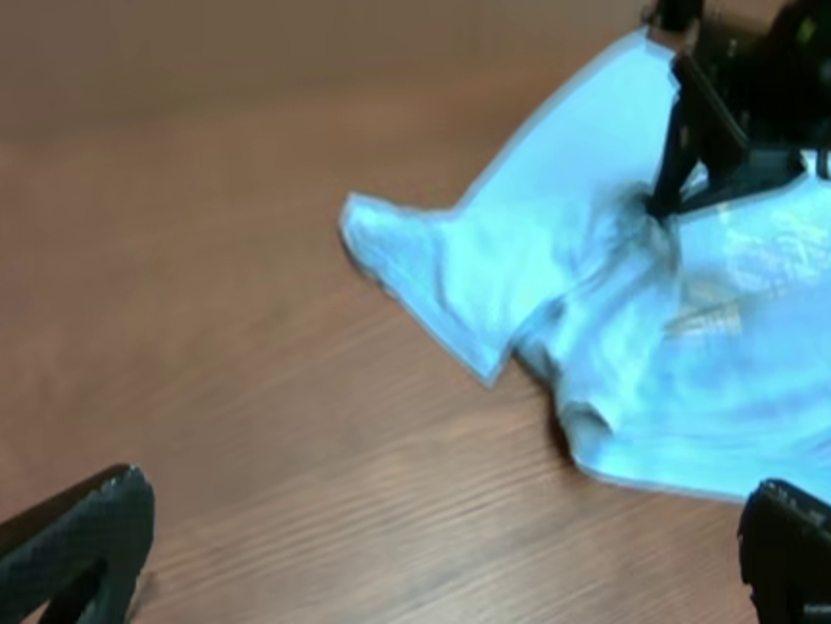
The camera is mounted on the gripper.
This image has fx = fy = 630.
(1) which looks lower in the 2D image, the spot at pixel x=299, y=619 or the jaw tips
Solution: the spot at pixel x=299, y=619
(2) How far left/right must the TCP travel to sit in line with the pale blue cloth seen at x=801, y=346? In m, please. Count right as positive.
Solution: 0.241
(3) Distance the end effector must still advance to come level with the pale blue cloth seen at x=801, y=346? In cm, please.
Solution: 29.4
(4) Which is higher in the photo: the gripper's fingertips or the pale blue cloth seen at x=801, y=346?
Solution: the pale blue cloth seen at x=801, y=346
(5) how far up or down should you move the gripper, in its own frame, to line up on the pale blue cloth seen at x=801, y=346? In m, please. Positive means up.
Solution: -0.157
